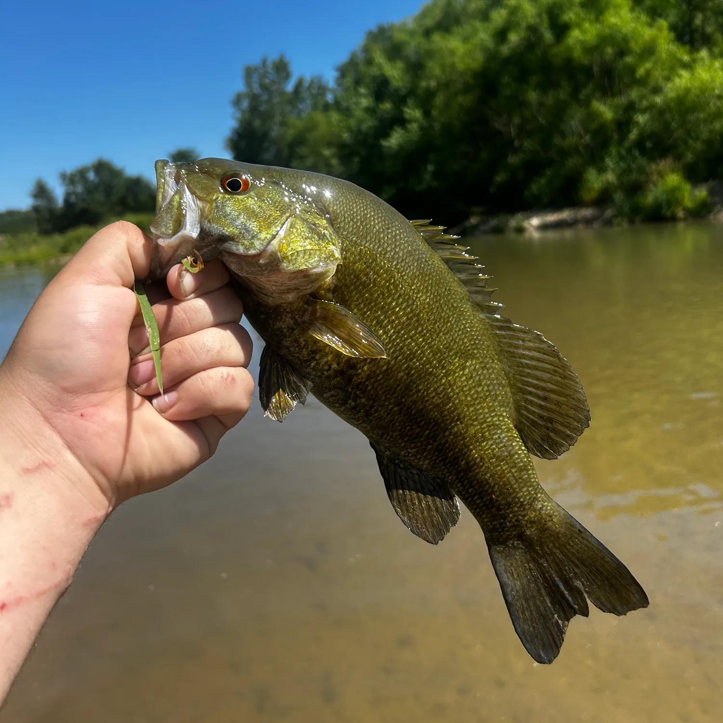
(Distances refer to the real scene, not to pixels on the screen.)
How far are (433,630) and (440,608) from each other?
0.46 ft

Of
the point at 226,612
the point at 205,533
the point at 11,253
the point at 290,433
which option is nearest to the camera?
the point at 226,612

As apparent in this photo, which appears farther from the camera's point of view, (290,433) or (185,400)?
(290,433)

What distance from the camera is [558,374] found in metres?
2.07

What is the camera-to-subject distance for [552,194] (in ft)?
85.4

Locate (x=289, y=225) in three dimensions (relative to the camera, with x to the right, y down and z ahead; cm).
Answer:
(-23, -44, 187)

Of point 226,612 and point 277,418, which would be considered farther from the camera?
point 226,612

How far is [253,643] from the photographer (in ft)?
9.29

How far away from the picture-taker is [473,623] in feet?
9.00

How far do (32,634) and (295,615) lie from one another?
59.1 inches

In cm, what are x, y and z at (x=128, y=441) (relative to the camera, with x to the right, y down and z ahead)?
(-77, 26, 192)

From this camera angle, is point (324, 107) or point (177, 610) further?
point (324, 107)

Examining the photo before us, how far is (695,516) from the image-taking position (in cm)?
316

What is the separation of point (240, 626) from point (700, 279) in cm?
834

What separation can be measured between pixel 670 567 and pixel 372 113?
3551 cm

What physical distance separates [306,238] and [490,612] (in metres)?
2.03

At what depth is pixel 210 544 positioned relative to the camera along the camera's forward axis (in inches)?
143

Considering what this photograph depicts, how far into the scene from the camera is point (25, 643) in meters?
1.68

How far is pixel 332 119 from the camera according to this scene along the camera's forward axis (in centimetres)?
4153

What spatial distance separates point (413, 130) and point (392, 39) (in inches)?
603

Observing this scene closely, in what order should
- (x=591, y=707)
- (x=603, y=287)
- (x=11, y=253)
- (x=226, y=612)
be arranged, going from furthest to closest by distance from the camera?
(x=11, y=253), (x=603, y=287), (x=226, y=612), (x=591, y=707)

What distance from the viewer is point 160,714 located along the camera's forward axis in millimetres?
2533

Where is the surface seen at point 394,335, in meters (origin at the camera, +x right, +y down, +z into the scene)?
(0.11, -0.09, 1.91)
